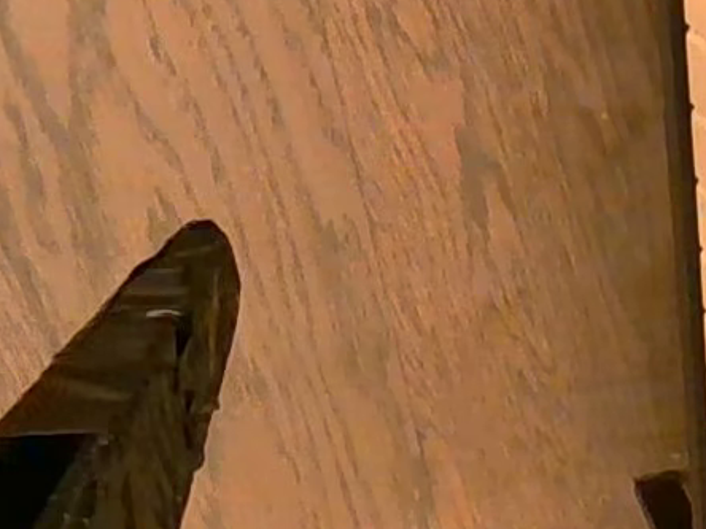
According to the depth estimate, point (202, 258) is 13.1 centimeters from the camera.
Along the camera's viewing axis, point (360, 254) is 40.7 centimeters out.
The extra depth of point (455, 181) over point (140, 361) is 28.8 centimeters.
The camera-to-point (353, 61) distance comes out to 37.5 centimeters.
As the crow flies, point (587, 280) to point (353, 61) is 13.1 centimeters.
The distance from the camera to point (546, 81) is 38.2 centimeters.
